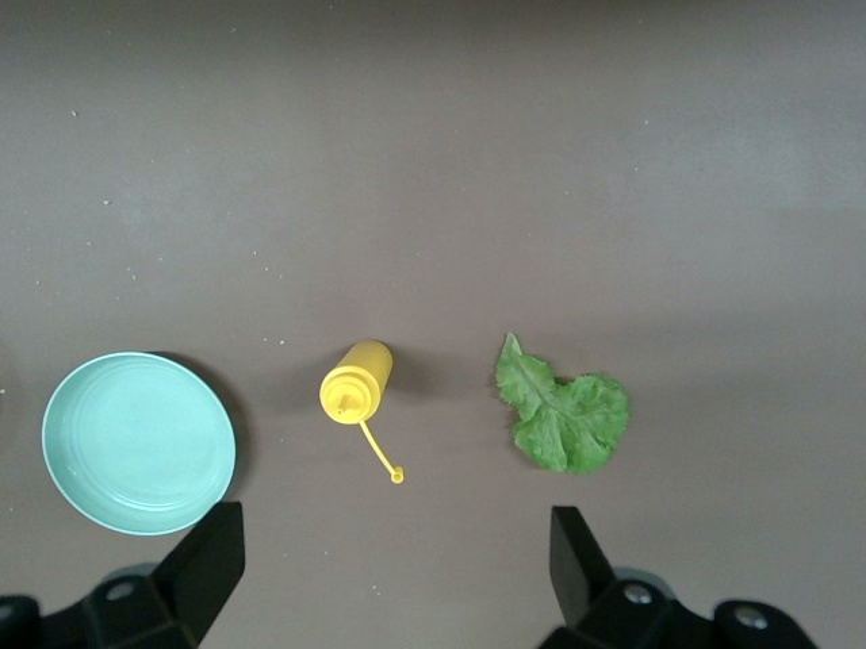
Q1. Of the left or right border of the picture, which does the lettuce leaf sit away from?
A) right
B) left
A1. B

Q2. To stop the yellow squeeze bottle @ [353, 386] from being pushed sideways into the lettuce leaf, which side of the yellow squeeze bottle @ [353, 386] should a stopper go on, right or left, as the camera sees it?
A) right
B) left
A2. A

